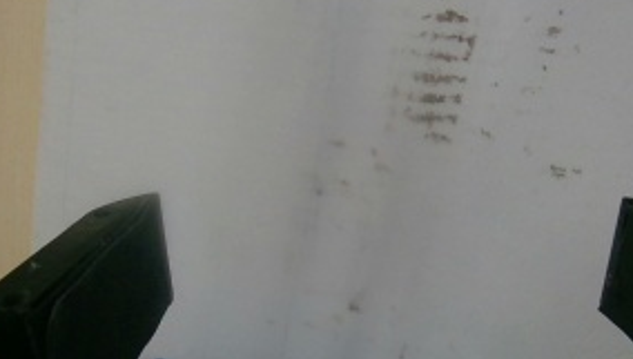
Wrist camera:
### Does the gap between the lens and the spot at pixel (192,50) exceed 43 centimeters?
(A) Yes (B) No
B

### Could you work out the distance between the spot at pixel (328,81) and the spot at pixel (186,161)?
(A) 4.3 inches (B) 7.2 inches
A

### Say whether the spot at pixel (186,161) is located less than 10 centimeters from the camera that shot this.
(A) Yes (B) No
B

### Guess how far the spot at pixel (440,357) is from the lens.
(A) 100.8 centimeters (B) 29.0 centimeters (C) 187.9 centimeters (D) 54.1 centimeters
B

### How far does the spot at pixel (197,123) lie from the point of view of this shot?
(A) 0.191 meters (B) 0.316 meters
B

